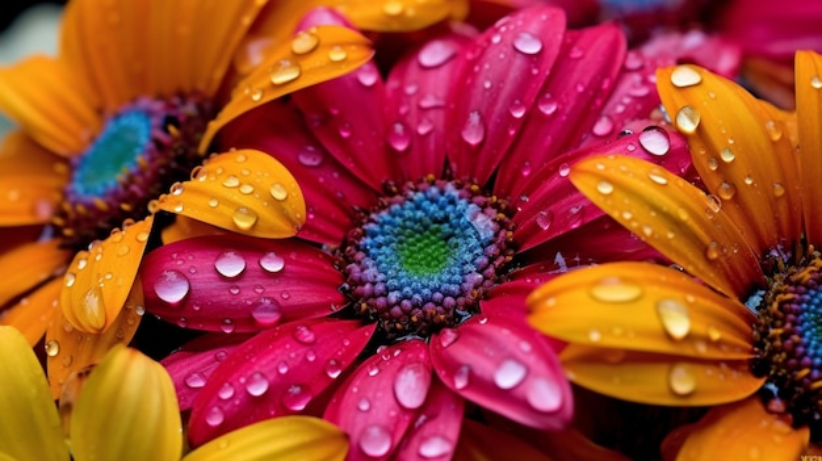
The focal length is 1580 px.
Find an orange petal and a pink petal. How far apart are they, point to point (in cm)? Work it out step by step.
Orange petal: pixel (641, 313), depth ≈ 16.3 cm
Pink petal: pixel (239, 283), depth ≈ 18.7 cm
Offset in the image plane ≈ 4.4 cm
Depth offset = 18.7 − 16.3 = 2.4 cm
Total distance = √(offset in the image plane² + depth offset²) = √(4.4² + 2.4²) = 5.0 cm
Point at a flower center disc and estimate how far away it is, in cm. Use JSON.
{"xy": [426, 256], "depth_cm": 19.9}
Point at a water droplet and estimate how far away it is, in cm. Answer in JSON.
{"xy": [616, 290], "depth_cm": 16.4}
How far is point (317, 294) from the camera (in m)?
0.190
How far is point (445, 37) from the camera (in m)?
0.216
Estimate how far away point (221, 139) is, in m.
0.209
